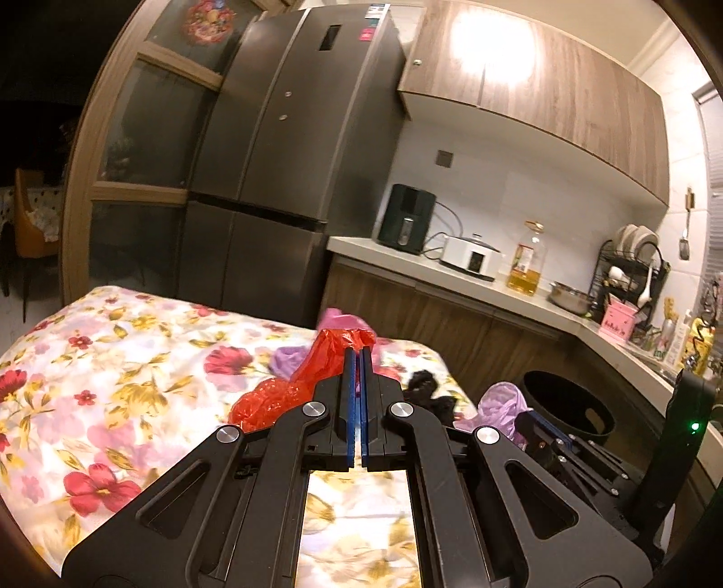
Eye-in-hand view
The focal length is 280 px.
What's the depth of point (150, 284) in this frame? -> 1.066 meters
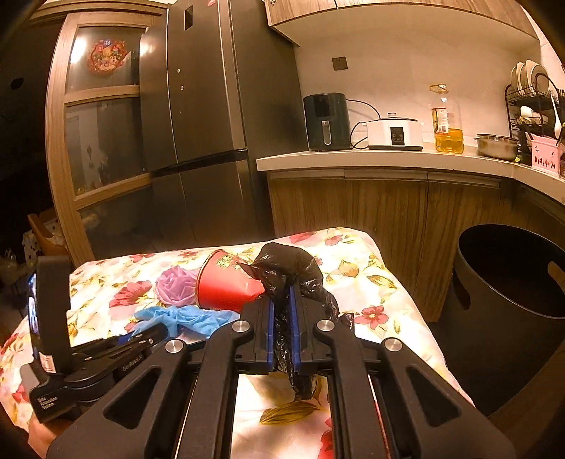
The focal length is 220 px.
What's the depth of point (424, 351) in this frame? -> 0.158 meters
